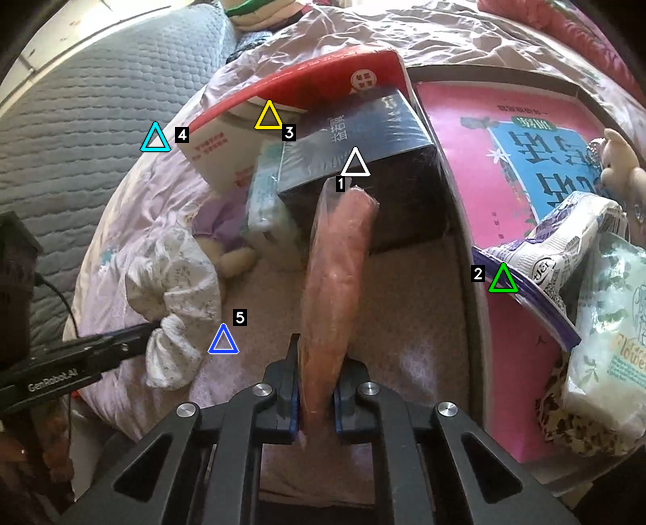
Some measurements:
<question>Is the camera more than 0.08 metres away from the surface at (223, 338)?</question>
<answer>yes</answer>
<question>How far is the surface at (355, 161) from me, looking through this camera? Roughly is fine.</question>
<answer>0.09 metres</answer>
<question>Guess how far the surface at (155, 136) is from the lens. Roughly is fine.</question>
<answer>0.56 metres</answer>
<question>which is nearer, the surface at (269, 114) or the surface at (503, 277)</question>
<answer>the surface at (503, 277)</answer>
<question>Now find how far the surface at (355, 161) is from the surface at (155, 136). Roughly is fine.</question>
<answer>0.80 metres</answer>
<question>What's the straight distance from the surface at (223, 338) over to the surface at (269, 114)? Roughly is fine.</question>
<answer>0.15 metres</answer>
